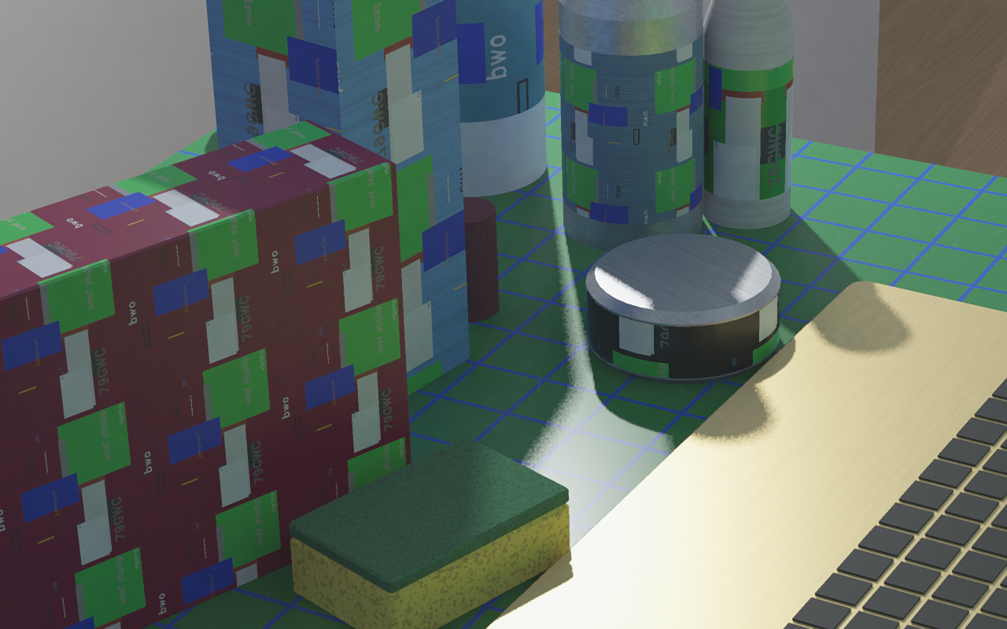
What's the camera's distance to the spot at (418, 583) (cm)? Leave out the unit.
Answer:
100.4
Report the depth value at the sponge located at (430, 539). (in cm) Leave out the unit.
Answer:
101.7
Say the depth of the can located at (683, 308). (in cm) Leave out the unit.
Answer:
117.0
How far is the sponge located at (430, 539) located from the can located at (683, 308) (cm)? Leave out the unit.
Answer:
20.4
